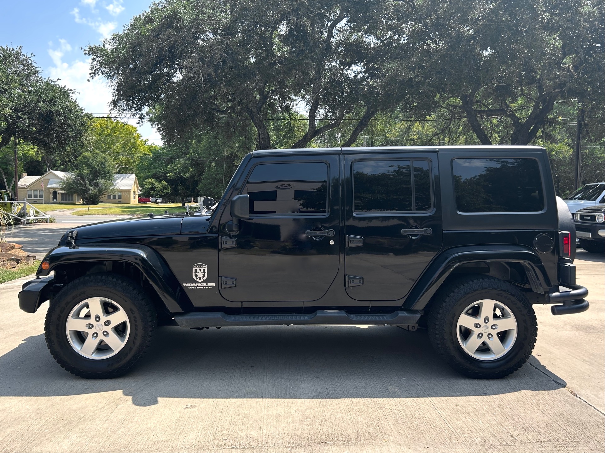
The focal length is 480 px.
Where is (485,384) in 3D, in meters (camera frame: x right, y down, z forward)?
(1.55, 1.34, 4.07)

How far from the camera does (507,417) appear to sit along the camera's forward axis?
11.3 feet

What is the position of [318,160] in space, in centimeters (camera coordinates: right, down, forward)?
(14, -59, 427)

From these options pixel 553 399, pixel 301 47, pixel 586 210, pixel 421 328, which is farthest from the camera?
pixel 301 47

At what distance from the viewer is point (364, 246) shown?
4188 mm

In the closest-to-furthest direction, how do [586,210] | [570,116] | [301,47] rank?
[586,210] < [301,47] < [570,116]

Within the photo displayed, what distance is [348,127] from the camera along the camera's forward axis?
82.3 feet

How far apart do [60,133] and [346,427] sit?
24183 mm

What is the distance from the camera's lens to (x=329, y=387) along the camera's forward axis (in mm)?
3965

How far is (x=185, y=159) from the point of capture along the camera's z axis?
56996 millimetres

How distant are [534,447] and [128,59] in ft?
62.9

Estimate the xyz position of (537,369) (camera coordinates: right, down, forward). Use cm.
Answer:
(218, 132, 444)

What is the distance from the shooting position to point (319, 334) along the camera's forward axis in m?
5.54

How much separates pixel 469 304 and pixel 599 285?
5472mm

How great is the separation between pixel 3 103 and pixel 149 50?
848 centimetres

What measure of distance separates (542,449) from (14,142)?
110 ft

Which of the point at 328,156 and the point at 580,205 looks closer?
the point at 328,156

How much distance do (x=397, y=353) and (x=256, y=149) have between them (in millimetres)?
23315

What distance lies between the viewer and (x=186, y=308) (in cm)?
424

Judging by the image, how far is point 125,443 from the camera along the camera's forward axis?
3089 millimetres

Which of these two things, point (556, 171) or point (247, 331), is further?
point (556, 171)

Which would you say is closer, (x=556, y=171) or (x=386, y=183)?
(x=386, y=183)

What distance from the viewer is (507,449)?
302 cm
